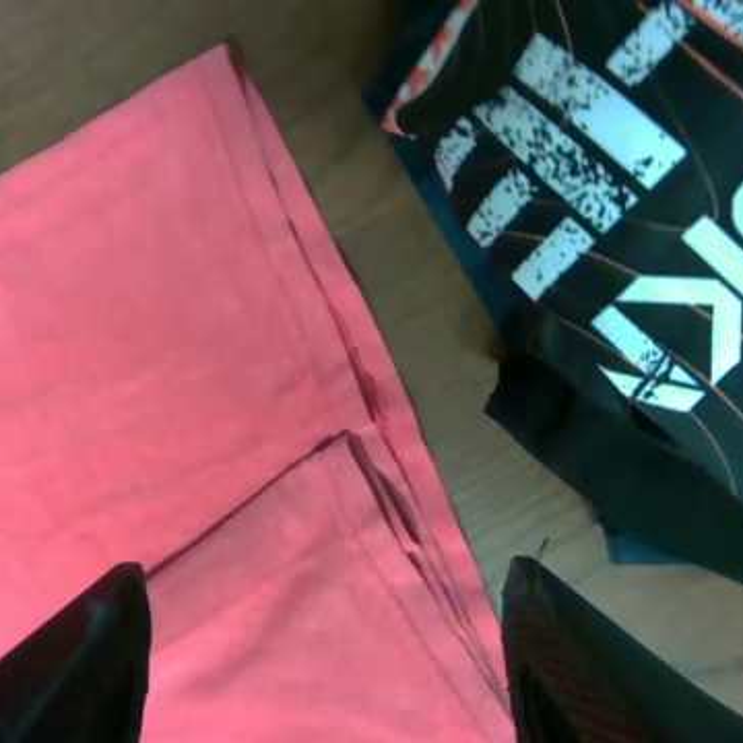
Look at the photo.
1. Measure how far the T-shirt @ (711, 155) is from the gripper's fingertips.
13.6 cm
